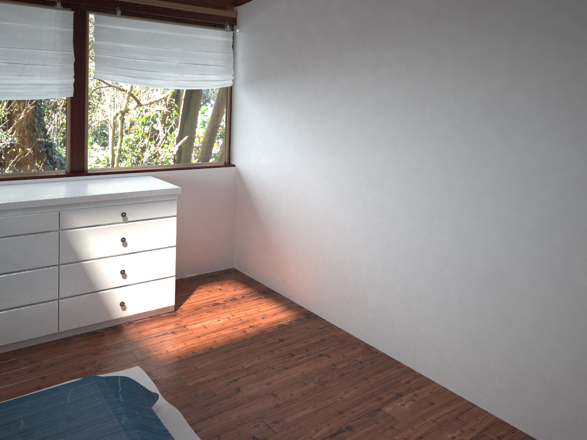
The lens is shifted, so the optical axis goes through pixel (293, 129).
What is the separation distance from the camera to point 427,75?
2.76 m

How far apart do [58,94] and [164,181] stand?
40.4 inches

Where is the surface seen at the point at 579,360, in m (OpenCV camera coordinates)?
(1.22, 0.99, 2.14)

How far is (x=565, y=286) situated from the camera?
2184 millimetres

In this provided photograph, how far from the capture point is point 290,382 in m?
2.68

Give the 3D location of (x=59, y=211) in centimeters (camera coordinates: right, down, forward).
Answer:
(-140, 49, 300)

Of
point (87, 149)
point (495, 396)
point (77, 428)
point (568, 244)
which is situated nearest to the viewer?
point (77, 428)

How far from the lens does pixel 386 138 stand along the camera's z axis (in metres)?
3.00

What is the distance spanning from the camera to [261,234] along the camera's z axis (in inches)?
161

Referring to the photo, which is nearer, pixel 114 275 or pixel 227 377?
pixel 227 377

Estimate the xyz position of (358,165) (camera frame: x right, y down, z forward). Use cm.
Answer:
(42, 23, 319)

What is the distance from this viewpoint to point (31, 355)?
2861 mm

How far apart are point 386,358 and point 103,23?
2974 millimetres

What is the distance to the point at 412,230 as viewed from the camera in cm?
285

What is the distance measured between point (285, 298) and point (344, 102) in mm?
1599

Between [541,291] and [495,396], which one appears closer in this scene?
[541,291]

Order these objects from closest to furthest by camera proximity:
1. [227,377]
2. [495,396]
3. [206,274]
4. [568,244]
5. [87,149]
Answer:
[568,244], [495,396], [227,377], [87,149], [206,274]

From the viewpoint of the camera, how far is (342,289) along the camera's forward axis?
3322mm

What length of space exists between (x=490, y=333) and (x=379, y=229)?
0.83 meters

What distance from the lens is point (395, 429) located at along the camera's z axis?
2.33 meters

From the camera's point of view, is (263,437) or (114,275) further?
(114,275)

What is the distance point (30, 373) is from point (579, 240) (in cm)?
281

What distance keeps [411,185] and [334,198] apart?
2.21 feet
